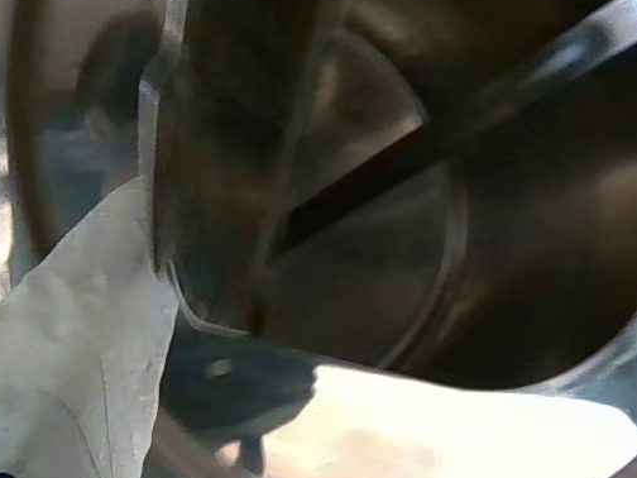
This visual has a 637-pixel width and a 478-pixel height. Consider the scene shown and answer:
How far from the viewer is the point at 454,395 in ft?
0.70

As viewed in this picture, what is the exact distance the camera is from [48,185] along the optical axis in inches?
7.31

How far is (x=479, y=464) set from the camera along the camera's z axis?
21.2cm

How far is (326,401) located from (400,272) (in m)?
0.04

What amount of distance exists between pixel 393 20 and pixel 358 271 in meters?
0.07

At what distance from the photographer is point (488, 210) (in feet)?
0.75

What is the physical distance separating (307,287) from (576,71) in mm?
103

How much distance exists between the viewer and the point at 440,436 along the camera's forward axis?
21.0 centimetres

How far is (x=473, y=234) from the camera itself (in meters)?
0.23

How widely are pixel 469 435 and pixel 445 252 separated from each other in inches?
1.97

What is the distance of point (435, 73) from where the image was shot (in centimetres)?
23.3

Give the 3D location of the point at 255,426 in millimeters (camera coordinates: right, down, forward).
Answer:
(-14, 44, 196)

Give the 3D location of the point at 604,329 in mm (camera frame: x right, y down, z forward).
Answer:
(84, 27, 231)

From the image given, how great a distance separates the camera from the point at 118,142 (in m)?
0.19

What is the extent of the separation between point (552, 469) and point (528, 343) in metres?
0.04

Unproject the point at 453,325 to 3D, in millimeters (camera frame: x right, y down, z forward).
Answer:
(37, 24, 221)

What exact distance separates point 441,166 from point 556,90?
4.2 centimetres

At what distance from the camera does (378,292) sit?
0.22 metres
